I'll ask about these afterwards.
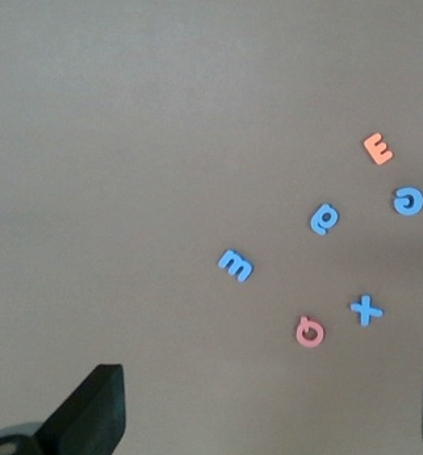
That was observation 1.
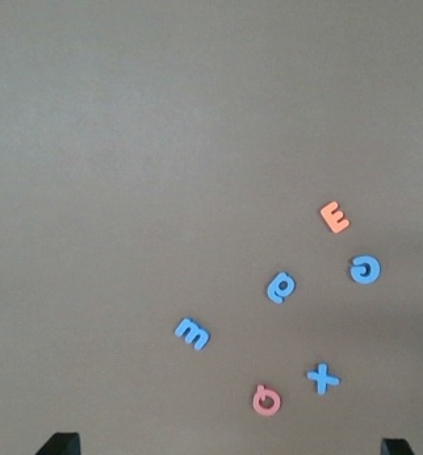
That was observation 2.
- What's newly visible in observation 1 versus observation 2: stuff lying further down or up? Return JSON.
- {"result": "down"}
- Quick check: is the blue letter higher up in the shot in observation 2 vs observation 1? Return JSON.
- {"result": "no"}
